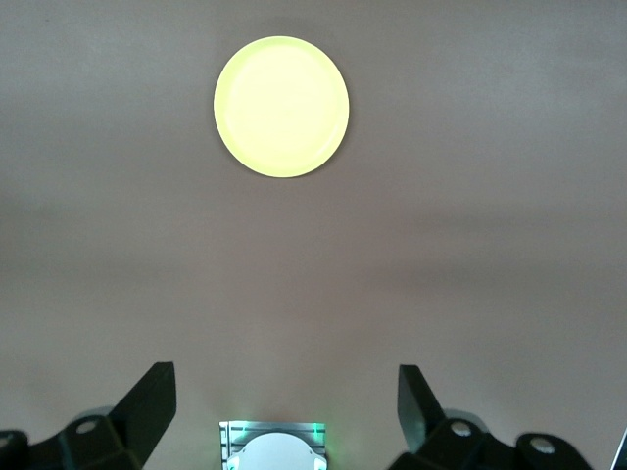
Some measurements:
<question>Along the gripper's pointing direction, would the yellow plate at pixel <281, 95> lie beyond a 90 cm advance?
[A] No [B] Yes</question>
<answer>[A] No</answer>
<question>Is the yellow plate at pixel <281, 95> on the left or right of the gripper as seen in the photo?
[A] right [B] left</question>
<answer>[B] left</answer>
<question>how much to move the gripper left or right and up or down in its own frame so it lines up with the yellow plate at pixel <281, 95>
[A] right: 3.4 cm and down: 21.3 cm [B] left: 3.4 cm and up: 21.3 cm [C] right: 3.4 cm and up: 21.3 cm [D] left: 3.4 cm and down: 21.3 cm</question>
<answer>[B] left: 3.4 cm and up: 21.3 cm</answer>
